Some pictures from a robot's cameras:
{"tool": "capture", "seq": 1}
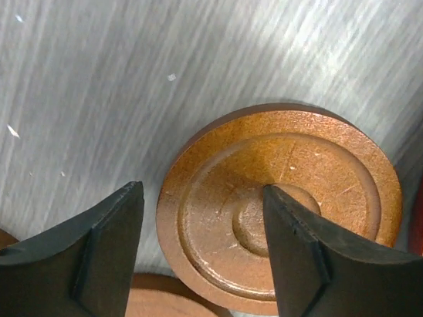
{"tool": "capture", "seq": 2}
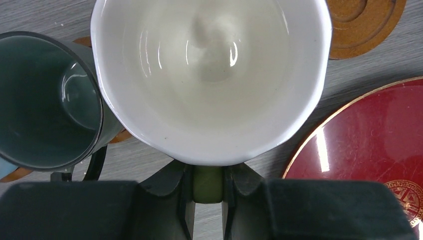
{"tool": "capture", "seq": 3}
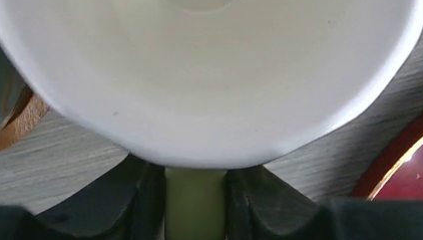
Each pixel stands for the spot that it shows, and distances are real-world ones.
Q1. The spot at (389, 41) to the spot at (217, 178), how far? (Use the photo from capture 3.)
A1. 2.0in.

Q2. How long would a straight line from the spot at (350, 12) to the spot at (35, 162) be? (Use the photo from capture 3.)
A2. 7.1in.

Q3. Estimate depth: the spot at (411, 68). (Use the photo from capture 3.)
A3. 8.3in.

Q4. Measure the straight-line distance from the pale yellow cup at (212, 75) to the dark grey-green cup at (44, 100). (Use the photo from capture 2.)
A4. 6.7in.

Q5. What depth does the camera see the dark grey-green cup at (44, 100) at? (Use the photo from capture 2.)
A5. 7.6in.

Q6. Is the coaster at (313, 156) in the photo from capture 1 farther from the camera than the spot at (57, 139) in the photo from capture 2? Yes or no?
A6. No.

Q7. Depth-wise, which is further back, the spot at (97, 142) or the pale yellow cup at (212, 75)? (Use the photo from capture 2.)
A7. The spot at (97, 142).

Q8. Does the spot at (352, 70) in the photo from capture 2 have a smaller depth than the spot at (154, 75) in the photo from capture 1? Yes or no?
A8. No.

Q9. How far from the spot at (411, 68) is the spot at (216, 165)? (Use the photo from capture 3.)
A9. 6.4in.

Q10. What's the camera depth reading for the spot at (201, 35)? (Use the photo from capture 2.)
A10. 4.3in.

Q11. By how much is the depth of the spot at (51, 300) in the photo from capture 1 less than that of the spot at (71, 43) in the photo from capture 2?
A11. 3.0in.

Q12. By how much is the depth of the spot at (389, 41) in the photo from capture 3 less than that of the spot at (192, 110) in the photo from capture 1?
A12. 2.4in.

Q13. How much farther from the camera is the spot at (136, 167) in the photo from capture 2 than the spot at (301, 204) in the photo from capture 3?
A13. 6.4in.

